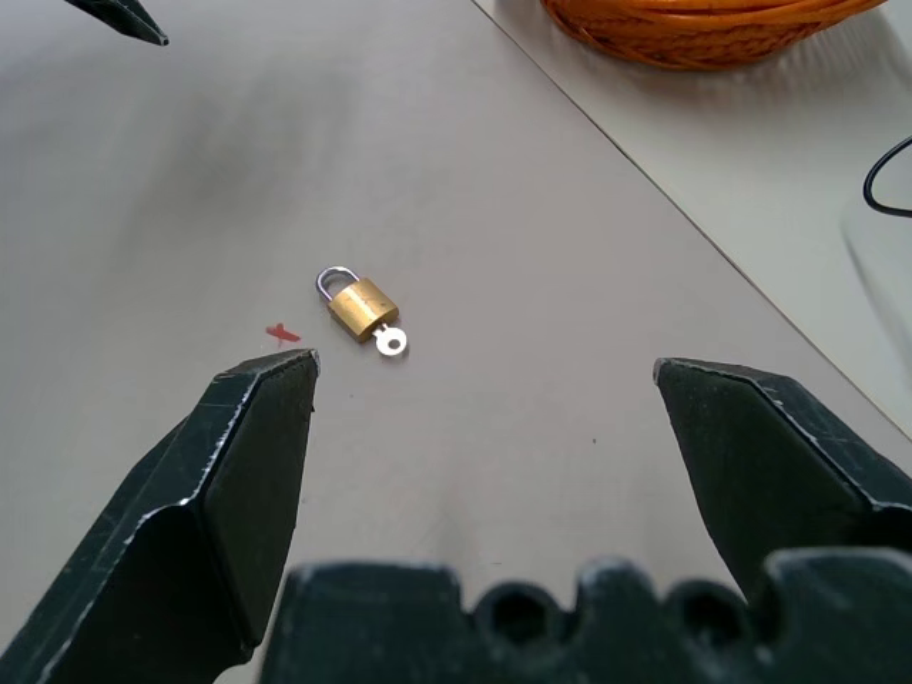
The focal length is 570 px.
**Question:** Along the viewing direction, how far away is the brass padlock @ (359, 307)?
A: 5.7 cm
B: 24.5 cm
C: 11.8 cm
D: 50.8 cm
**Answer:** B: 24.5 cm

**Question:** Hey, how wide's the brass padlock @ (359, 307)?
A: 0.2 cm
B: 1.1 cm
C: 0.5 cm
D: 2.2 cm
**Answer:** D: 2.2 cm

